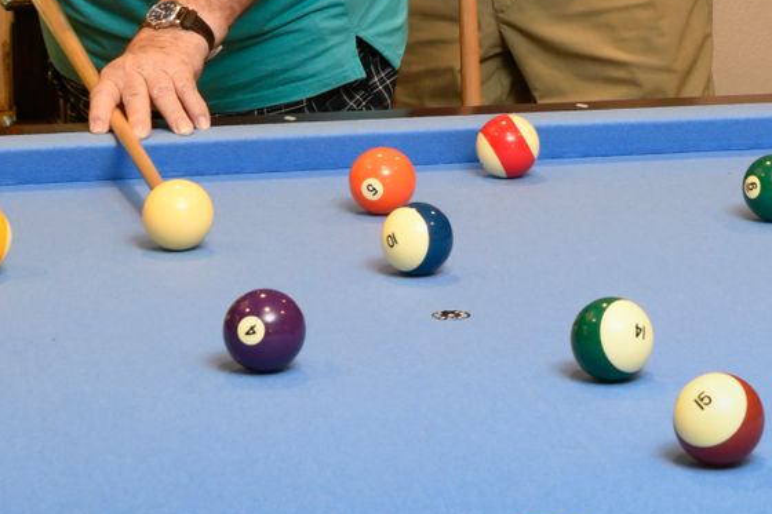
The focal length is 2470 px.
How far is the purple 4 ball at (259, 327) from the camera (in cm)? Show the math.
Edges: (264, 289), (264, 374)
True span: about 4.8 cm
Span in the image = 374 - 289 = 85 px
Distance = focal length * true span / span in the image = 2470 * 4.8 / 85 = 139.5 cm
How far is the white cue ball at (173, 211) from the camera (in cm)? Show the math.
Edges: (177, 178), (177, 253)
True span: about 5.1 cm
Span in the image = 253 - 178 = 75 px
Distance = focal length * true span / span in the image = 2470 * 5.1 / 75 = 168.0 cm
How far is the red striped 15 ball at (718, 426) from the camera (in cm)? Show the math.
Edges: (718, 372), (718, 469)
True span: about 4.8 cm
Span in the image = 469 - 372 = 97 px
Distance = focal length * true span / span in the image = 2470 * 4.8 / 97 = 122.2 cm
